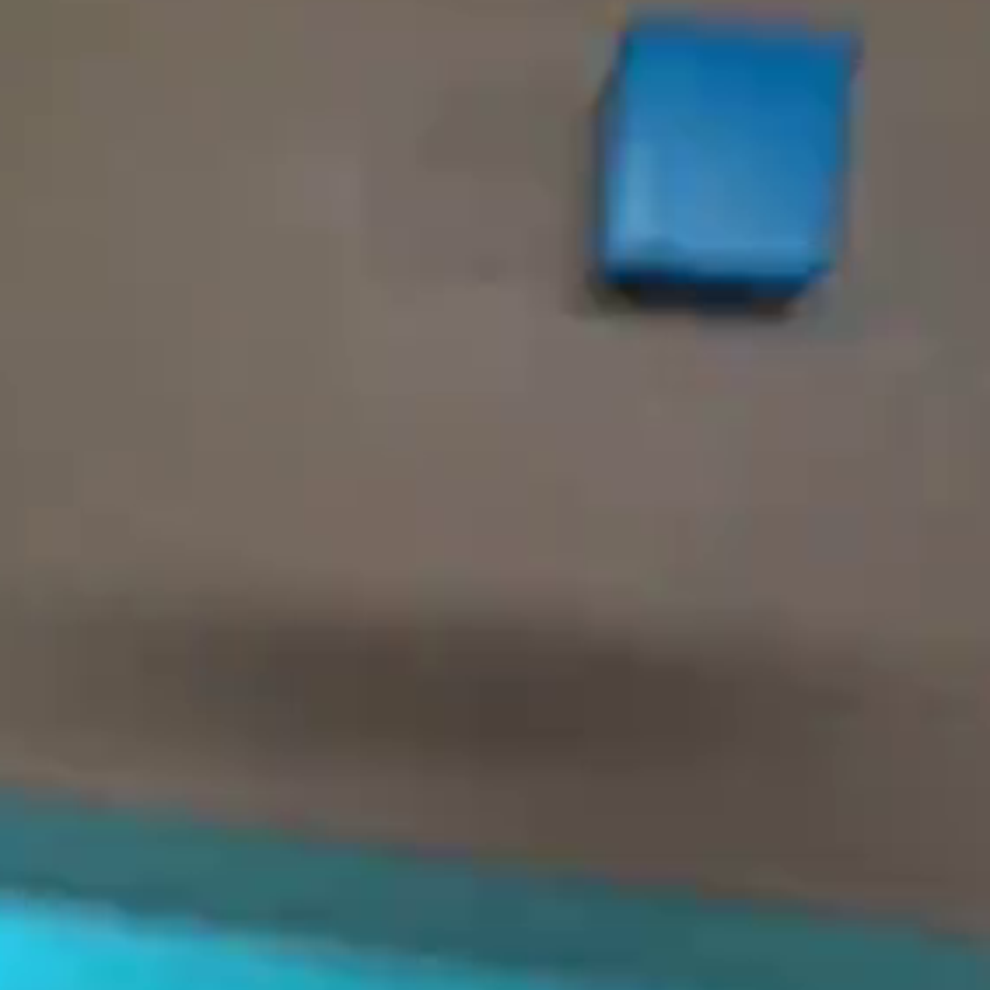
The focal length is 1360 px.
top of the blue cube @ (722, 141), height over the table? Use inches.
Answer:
It reaches 1.9 in.
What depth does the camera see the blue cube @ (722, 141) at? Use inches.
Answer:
I'd estimate 11.0 in.
